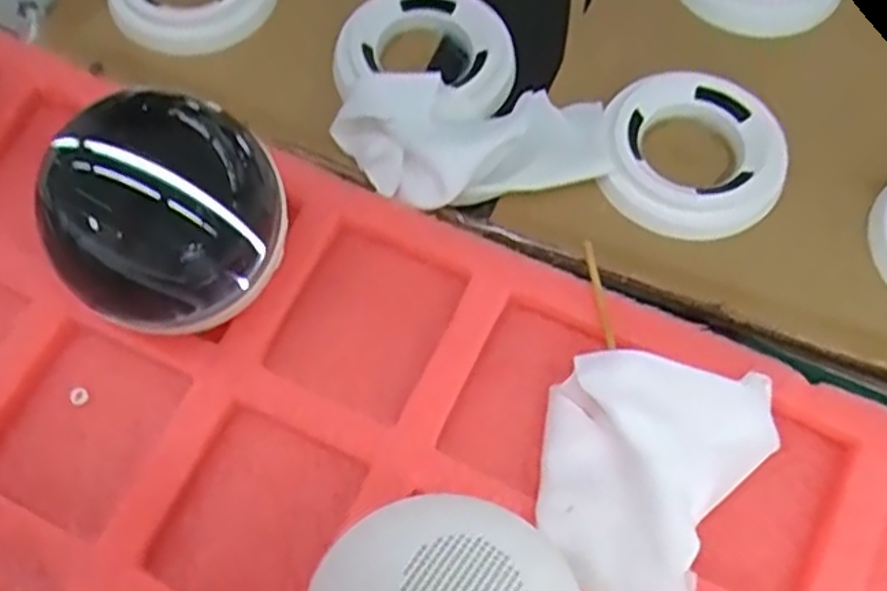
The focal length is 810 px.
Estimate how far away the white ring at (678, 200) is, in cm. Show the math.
Endpoints: (599, 178), (787, 177)
Physical span ≈ 7.2 cm
Apparent span = √((787 − 599)² + (178 − 177)²) = 188 px
Depth = focal length × physical span / apparent span = 810 × 7.2 / 188 = 31.0 cm
